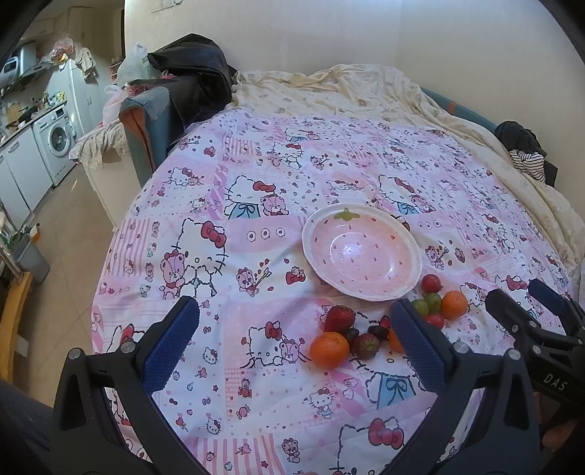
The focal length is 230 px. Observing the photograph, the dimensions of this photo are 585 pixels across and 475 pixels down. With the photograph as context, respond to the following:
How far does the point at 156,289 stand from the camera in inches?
10.07

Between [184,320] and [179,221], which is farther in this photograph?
[179,221]

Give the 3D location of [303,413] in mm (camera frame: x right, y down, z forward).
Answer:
(9, 170, 165)

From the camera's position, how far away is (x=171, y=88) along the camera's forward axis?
471 mm

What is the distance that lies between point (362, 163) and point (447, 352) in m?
0.551

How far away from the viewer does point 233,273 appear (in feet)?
0.988

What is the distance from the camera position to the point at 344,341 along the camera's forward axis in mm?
220

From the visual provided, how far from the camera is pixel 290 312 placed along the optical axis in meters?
0.259

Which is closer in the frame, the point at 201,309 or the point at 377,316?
the point at 201,309

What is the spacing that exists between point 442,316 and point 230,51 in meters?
1.701

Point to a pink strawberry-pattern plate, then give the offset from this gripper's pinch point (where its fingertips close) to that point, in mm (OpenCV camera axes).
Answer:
(362, 252), offset (112, -5, 226)

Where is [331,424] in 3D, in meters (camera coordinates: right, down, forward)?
(0.035, 0.177, 0.152)

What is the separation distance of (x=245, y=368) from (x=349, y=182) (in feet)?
1.373

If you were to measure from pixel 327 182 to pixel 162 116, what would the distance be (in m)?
0.432

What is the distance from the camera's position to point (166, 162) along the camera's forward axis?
0.385 metres

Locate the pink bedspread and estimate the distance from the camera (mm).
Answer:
(255, 190), 420 mm

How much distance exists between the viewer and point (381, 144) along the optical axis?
62.2 cm

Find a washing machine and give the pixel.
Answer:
(54, 140)

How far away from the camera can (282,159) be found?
1.704 ft
